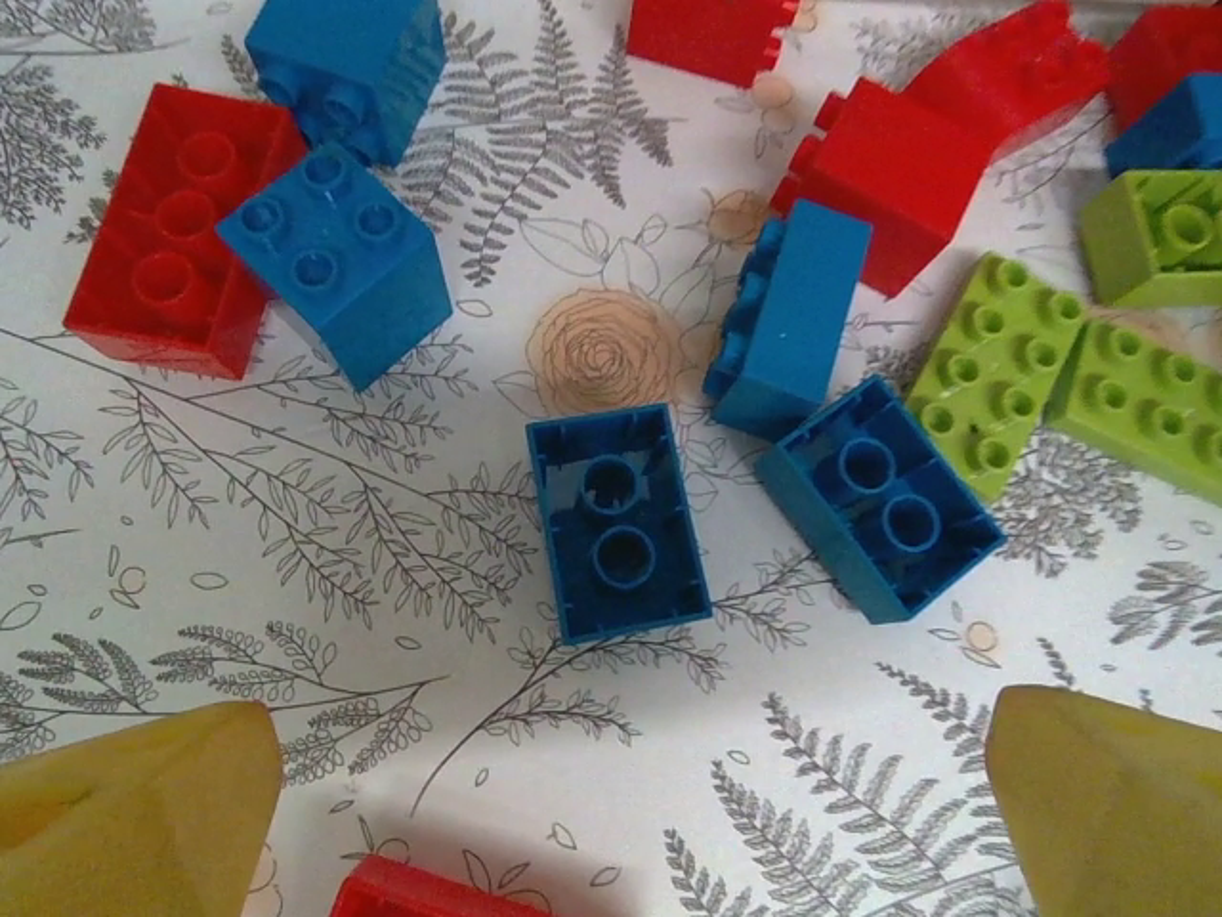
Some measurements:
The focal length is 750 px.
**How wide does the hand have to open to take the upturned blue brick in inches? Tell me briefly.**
The width across the upturned blue brick works out to 1.2 inches.

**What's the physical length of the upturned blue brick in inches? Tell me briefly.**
The overall length of the upturned blue brick works out to 1.9 inches.

